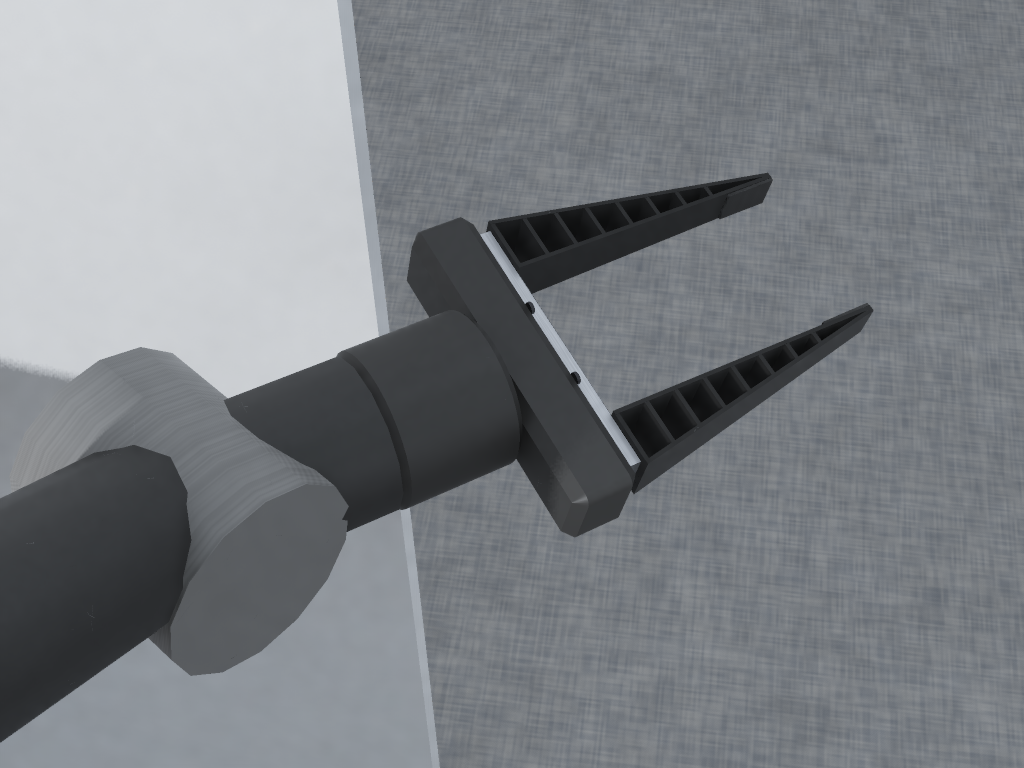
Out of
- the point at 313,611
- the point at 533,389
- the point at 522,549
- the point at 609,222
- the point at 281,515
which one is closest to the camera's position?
the point at 281,515

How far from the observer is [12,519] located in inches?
16.88

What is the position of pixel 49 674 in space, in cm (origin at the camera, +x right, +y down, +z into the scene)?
(-12.4, 7.8, 41.1)

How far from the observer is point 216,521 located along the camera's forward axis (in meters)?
0.47

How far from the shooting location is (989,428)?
170.5 cm

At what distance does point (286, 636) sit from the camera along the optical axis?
3.306 feet

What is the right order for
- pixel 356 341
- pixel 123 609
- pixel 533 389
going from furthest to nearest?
pixel 356 341 → pixel 533 389 → pixel 123 609

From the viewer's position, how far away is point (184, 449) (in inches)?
19.34

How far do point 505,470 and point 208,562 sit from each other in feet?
3.96

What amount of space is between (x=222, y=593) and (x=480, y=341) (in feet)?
0.41

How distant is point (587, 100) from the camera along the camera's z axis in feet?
6.69

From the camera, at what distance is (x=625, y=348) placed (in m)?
1.78

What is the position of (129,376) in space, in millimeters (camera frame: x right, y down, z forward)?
(-128, -3, 511)

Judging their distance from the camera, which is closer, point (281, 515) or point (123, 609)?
point (123, 609)

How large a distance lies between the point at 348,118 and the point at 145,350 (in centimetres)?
15.3

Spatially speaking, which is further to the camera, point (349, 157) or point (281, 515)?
point (349, 157)

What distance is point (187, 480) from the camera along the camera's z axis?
48.4 centimetres

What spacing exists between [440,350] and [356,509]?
63 millimetres

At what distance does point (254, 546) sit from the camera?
48.8 centimetres

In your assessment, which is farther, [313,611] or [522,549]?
[522,549]

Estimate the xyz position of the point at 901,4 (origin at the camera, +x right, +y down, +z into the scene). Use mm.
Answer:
(550, -536, 2155)

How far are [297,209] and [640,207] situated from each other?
15.8 cm

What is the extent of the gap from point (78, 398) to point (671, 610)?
1.13m
